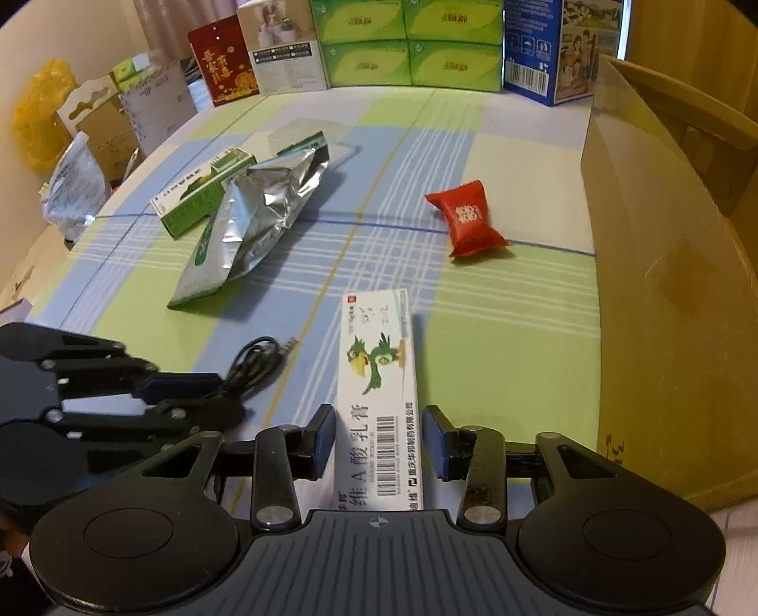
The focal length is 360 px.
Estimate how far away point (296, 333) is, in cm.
22.8
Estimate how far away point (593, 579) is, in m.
0.036
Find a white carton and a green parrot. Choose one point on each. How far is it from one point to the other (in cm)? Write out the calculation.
White carton: pixel (377, 458), depth: about 13.4 cm
Green parrot: pixel (383, 354), depth: about 17.5 cm
Difference in the image plane: about 3.9 cm
Depth difference = 17.5 - 13.4 = 4.1 cm
Distance = sqrt(difference in the image plane^2 + depth difference^2) = sqrt(3.9^2 + 4.1^2) = 5.7 cm
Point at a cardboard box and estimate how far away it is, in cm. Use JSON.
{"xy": [438, 63], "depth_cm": 39.2}
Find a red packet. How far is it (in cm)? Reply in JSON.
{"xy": [219, 48], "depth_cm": 41.0}
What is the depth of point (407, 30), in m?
0.357
